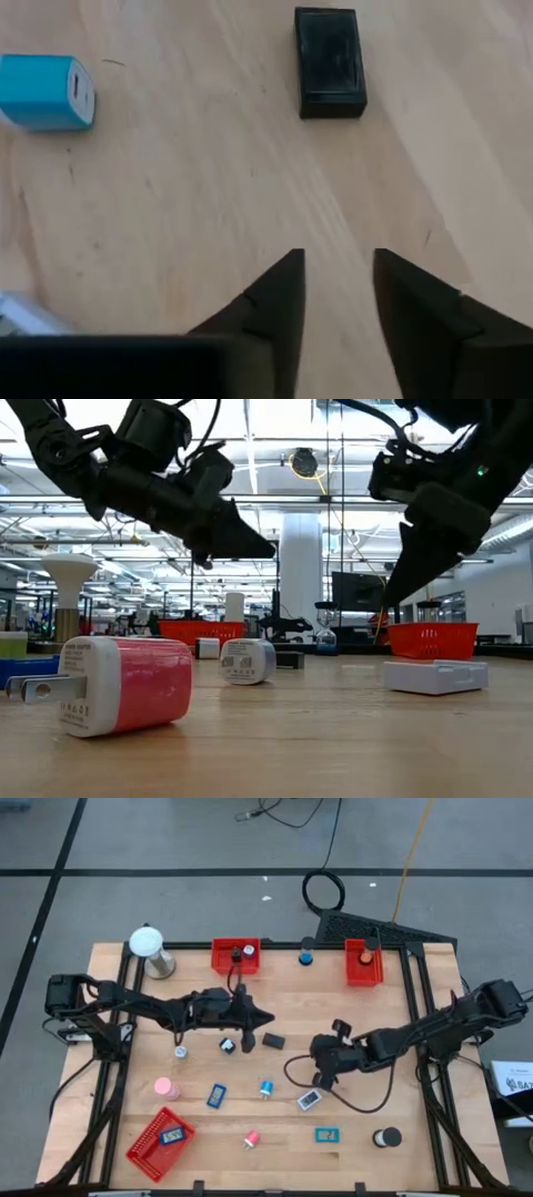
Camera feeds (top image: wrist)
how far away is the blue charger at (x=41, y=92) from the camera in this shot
6.1 in
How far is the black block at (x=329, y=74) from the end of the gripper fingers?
4.5 in
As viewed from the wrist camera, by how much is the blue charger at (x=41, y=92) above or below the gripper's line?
1.8 in up
